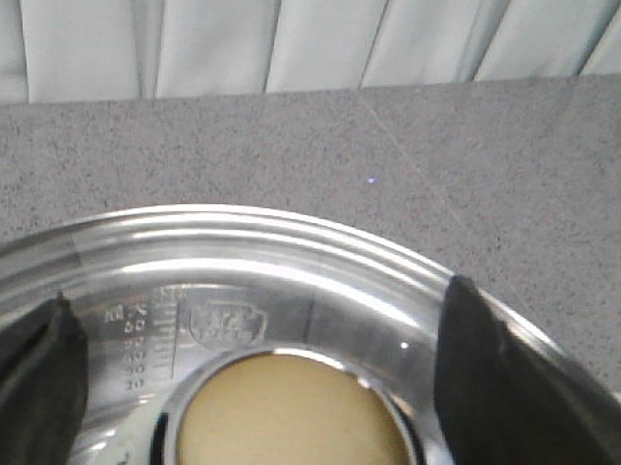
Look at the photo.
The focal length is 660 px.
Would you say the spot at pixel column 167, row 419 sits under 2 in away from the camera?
No
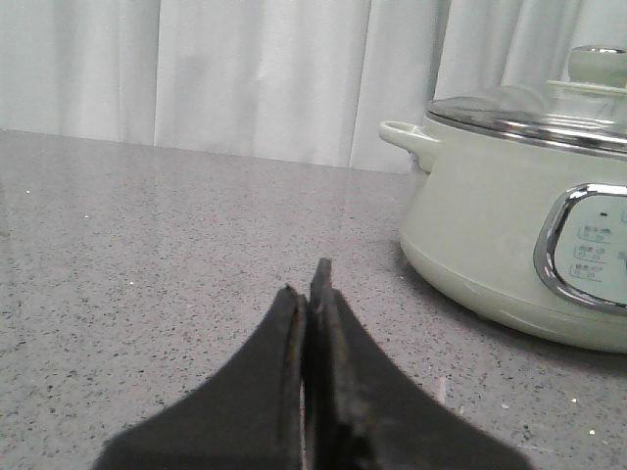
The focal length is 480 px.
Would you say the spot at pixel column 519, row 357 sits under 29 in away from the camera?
Yes
